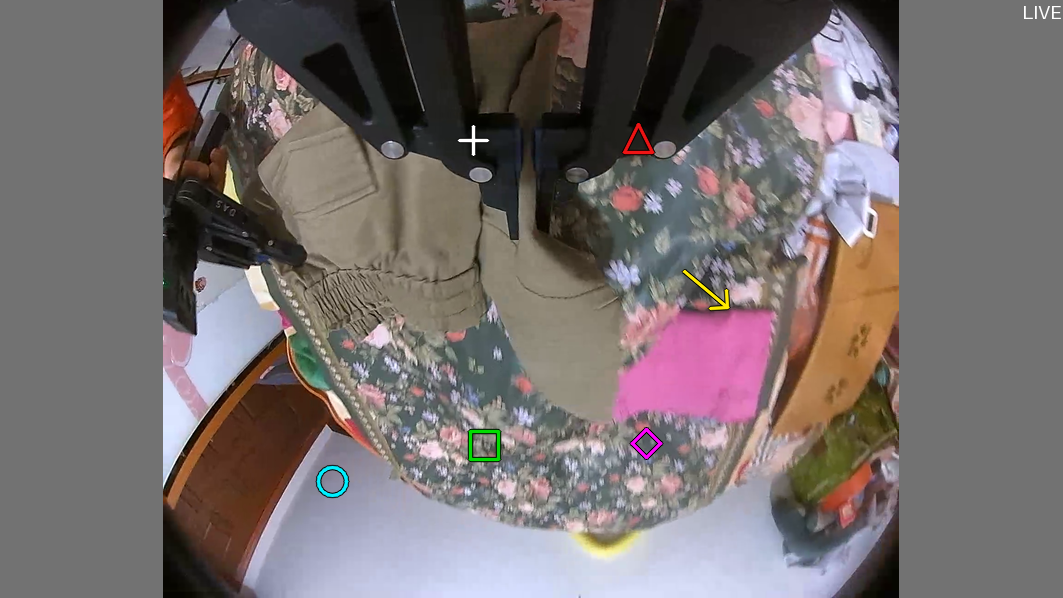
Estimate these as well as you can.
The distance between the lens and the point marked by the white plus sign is 6.9 centimetres.
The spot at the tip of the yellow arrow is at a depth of 27.0 centimetres.
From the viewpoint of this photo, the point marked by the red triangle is 6.4 centimetres away.
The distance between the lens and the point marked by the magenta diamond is 40.6 centimetres.
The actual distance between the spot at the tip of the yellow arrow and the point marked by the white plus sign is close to 32.0 centimetres.
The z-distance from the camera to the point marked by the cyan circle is 132.9 centimetres.
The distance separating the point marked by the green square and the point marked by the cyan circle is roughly 191.2 centimetres.
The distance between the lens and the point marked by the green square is 42.0 centimetres.
